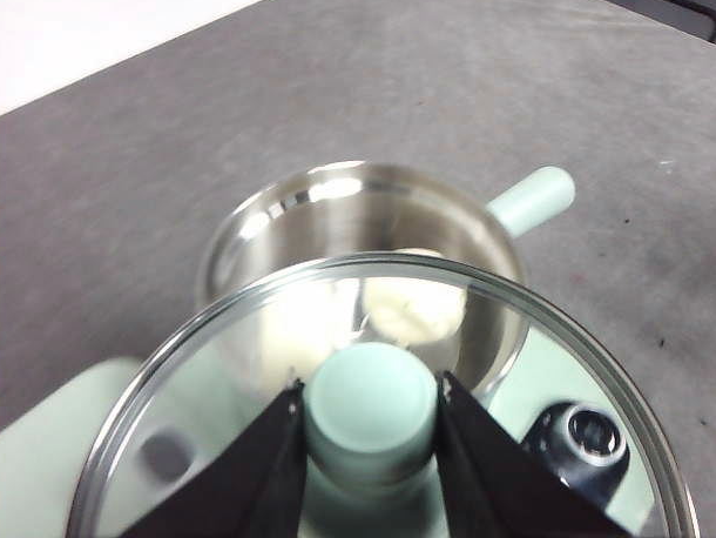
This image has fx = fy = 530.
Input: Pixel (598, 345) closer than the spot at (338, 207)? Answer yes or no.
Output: yes
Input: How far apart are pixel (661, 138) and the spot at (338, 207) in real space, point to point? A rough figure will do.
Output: It comes to 42 cm.
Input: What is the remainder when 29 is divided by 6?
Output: The remainder is 5.
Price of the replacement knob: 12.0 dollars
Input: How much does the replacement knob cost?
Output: The replacement knob costs 12.0 dollars.
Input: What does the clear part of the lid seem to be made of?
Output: Clear glass
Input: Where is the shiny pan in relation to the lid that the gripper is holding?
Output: The pan is partly underneath the lid.
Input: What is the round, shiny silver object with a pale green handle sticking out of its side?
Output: Pan
